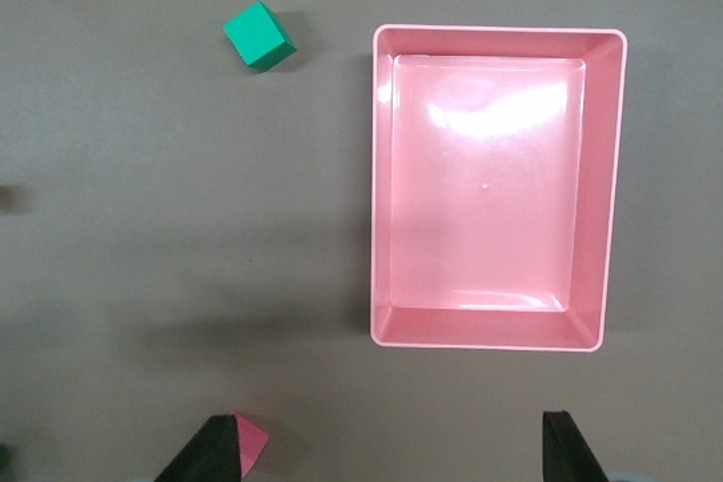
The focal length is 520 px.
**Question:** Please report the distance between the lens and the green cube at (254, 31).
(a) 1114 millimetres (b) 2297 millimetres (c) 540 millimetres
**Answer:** (c) 540 millimetres

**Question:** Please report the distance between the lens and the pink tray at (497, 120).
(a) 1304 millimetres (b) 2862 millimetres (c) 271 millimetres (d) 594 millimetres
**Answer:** (d) 594 millimetres

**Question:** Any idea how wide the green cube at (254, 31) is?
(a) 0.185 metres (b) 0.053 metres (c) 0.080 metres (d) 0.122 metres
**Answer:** (b) 0.053 metres

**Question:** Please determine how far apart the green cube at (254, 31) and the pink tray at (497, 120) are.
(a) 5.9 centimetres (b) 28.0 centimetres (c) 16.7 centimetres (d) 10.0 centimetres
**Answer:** (b) 28.0 centimetres

